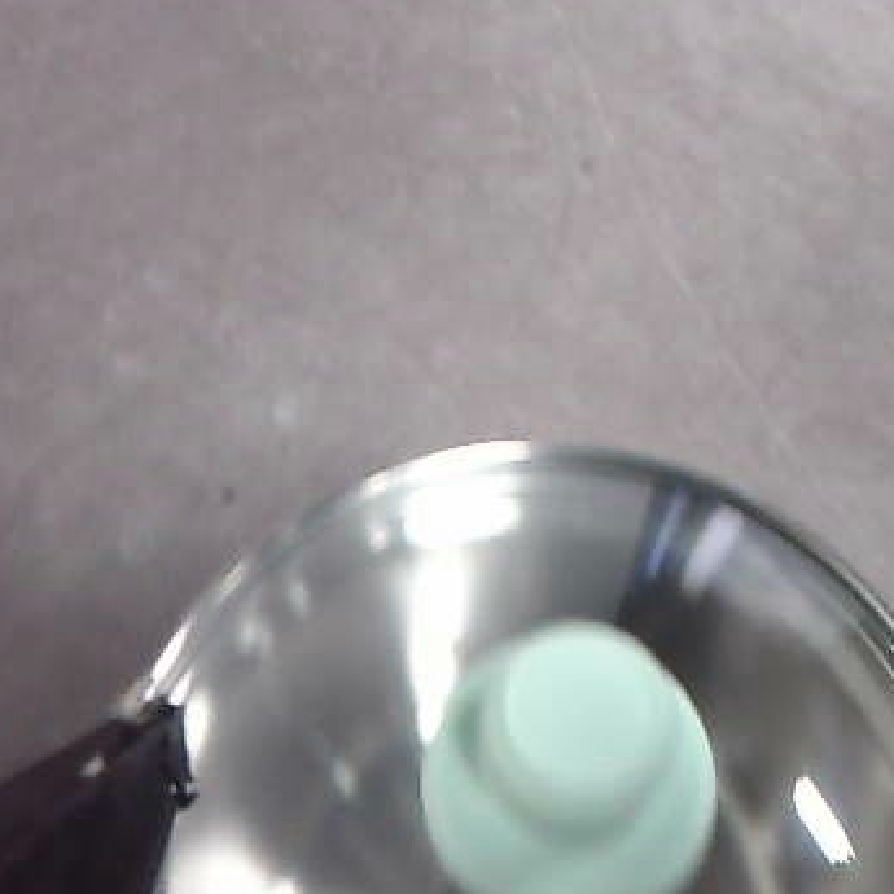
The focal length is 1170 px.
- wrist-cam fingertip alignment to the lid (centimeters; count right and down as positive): (-1.1, 4.1)
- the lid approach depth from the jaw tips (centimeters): 4.6
